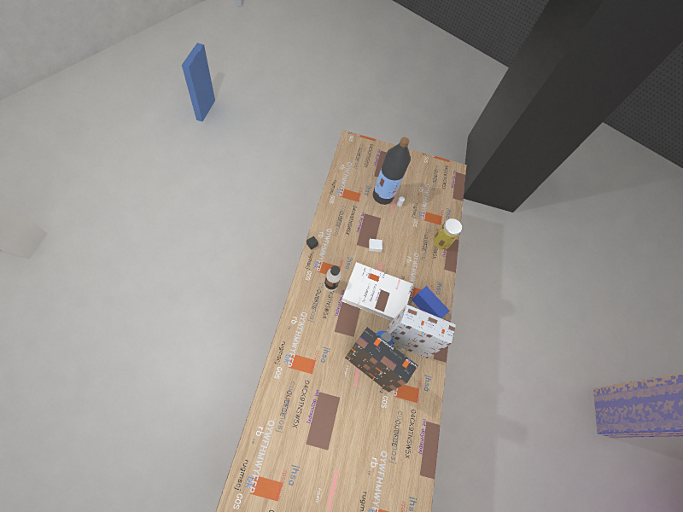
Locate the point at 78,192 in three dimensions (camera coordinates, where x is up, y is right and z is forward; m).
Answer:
(0.363, -1.502, 2.119)

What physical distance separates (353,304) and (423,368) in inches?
12.19

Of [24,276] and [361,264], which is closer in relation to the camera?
[361,264]

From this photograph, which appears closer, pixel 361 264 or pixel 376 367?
pixel 376 367

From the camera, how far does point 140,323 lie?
72.58 inches

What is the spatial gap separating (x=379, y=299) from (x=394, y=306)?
58mm

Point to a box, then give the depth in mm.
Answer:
(381, 361), 1007 mm

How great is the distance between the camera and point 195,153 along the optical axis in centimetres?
235.4

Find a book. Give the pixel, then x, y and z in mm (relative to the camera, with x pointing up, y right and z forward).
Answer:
[376, 292], at (-125, 122, 1284)

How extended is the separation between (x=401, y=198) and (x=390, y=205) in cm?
5.2

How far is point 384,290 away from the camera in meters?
1.29

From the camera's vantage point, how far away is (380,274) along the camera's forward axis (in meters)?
1.32

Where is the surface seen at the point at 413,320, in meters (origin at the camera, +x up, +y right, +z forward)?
(-0.185, 0.207, 1.067)

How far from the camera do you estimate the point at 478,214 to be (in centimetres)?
244.3

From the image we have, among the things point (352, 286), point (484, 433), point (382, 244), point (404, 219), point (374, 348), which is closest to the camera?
point (374, 348)

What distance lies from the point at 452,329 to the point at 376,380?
0.28m

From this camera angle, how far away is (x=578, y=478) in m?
1.80

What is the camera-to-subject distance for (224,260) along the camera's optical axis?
2.05 metres

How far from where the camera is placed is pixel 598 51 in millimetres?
1526

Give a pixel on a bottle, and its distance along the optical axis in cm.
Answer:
[392, 172], 132.2 cm
